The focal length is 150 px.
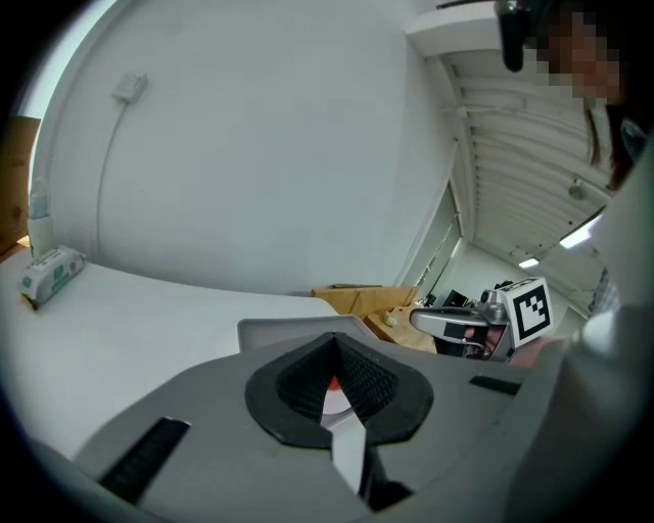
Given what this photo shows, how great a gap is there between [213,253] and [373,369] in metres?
0.586

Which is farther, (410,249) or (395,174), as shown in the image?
(410,249)

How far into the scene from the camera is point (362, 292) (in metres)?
1.001

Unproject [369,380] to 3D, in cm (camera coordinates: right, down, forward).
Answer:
(2.2, 6.5, 6.9)

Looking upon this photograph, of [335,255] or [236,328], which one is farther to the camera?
[335,255]

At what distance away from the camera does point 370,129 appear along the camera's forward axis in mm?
572

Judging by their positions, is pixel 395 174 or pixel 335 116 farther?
pixel 395 174

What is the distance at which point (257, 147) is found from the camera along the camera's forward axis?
39.7cm

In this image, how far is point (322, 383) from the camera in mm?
88

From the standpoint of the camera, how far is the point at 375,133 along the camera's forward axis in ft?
1.956

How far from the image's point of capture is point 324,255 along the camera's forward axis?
76.5 cm

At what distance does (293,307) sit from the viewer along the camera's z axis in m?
0.487

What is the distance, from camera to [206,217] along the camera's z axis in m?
0.406

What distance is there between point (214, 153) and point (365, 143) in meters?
0.608

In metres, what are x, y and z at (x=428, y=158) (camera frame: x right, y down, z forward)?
(0.752, -0.765, 0.919)

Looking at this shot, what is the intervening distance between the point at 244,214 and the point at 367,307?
104.4 cm

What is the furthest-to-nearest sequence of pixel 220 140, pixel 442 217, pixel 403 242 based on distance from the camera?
pixel 442 217 > pixel 403 242 > pixel 220 140

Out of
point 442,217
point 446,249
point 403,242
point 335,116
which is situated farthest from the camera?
point 446,249

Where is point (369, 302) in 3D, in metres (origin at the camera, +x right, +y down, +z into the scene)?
(0.311, 0.331, 1.140)

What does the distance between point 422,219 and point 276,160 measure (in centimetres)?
127.9

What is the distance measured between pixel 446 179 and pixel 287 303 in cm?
170.3

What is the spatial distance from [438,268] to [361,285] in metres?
2.977

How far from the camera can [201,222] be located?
402mm
